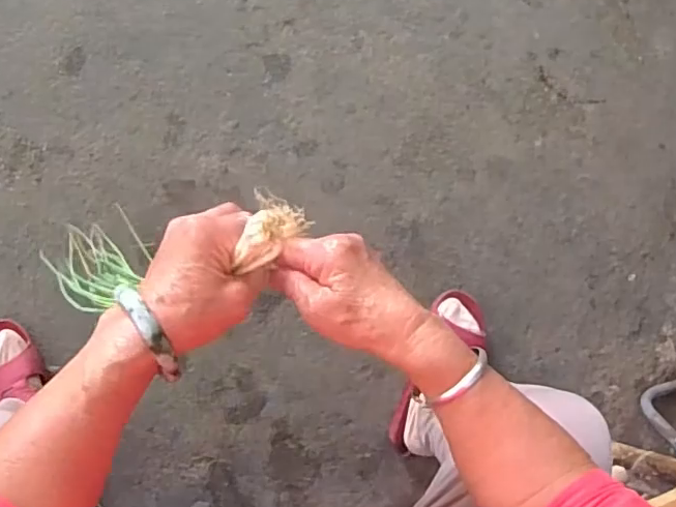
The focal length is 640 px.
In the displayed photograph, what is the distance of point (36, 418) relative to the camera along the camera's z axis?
355mm

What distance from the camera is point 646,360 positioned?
3.462ft

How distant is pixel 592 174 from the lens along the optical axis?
40.71 inches

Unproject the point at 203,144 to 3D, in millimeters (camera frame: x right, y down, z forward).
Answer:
(-187, -146, 866)

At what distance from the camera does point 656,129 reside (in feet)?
3.564

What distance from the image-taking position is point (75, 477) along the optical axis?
1.161 feet

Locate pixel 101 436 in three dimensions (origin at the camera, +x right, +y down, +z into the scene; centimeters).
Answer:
(-14.6, 11.8, 36.9)

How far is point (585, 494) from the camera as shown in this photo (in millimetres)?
402

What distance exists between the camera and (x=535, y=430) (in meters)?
0.423

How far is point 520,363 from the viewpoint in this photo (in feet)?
3.195

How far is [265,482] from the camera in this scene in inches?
34.48

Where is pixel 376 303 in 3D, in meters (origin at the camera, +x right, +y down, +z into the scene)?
(0.025, 0.034, 0.425)
